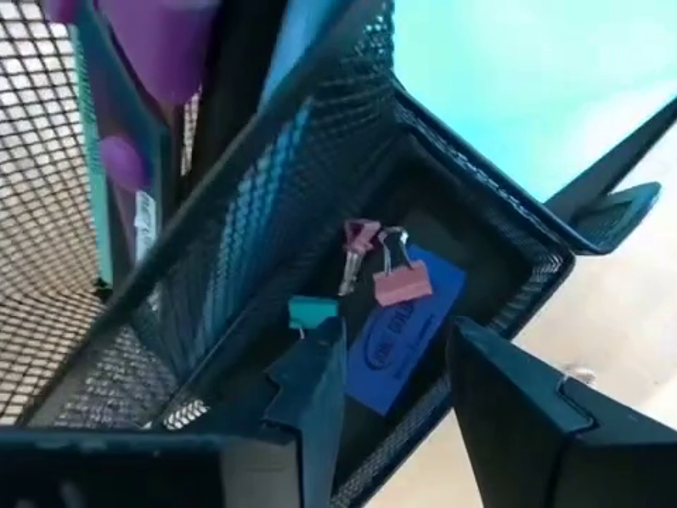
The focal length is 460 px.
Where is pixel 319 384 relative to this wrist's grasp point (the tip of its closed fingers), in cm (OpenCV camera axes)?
(-1.4, 0.1, -3.5)

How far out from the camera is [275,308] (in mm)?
153

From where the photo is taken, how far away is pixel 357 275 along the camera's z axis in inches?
5.91

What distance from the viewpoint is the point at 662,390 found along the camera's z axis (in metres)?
0.140

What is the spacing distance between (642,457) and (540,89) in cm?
13.0

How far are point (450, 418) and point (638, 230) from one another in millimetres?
85

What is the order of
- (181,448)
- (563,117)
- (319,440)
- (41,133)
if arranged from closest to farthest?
(181,448) → (319,440) → (563,117) → (41,133)

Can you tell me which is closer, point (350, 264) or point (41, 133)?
point (350, 264)

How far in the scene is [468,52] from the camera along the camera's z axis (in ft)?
0.489

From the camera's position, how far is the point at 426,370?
5.73 inches

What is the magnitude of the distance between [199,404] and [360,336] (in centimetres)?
5.9

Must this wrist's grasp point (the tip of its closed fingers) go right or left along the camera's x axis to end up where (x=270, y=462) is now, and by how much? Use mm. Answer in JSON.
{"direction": "left", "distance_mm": 19}

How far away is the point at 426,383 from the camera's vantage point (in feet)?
0.477

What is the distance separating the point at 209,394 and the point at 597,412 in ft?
0.413

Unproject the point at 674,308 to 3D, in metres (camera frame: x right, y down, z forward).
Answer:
(0.106, 0.017, 0.141)

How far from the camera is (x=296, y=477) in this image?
64 mm

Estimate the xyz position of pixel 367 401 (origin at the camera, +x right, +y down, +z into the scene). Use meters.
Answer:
(0.009, 0.048, 0.147)

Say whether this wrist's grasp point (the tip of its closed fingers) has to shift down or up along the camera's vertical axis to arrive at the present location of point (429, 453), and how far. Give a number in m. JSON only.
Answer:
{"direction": "down", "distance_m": 0.045}

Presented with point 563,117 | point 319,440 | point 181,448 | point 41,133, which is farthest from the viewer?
point 41,133

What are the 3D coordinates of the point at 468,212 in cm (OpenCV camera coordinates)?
(4.2, -1.3, 14.7)

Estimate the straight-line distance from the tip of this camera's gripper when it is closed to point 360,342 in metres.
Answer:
0.040

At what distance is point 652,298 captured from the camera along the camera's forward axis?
0.466 feet

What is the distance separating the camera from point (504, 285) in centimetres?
14.5

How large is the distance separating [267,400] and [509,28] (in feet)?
0.464

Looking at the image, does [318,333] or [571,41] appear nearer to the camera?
[318,333]

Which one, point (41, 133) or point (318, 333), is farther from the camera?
point (41, 133)
